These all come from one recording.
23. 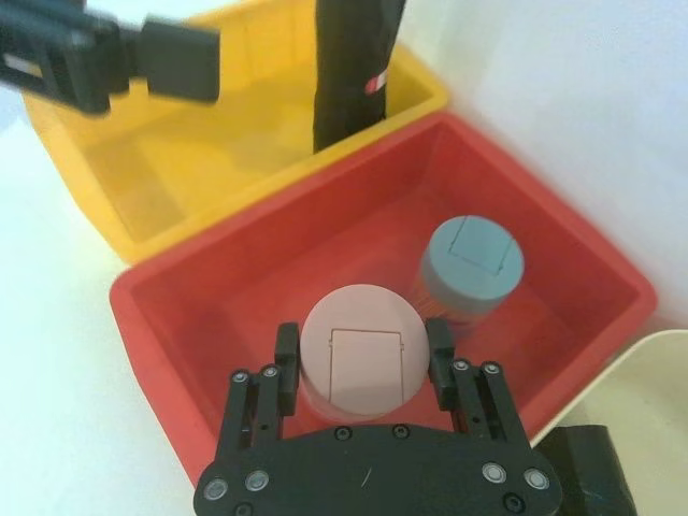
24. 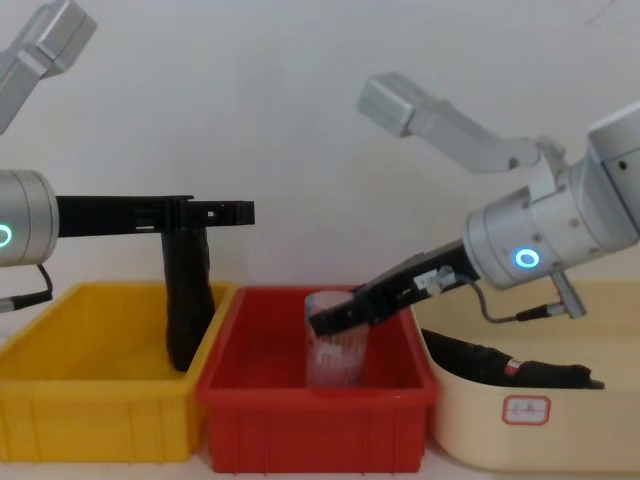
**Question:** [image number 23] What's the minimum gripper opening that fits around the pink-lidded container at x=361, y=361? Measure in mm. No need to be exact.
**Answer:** 49 mm

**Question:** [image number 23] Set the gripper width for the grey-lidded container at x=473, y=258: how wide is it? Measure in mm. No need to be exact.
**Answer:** 48 mm

